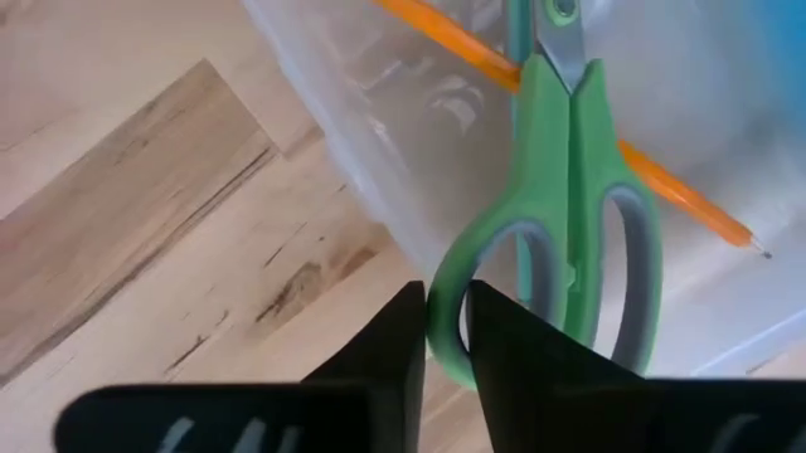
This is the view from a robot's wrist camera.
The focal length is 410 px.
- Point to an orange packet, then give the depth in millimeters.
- I don't see the orange packet anywhere in the frame.
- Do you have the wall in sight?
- no
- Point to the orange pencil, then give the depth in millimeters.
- (661,189), 141 mm
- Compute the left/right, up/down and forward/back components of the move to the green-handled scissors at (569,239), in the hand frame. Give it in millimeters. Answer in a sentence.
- In gripper coordinates, the offset from the fingertips to the green-handled scissors at (569,239) is 33 mm right, 13 mm up and 7 mm forward.
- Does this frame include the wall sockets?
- no
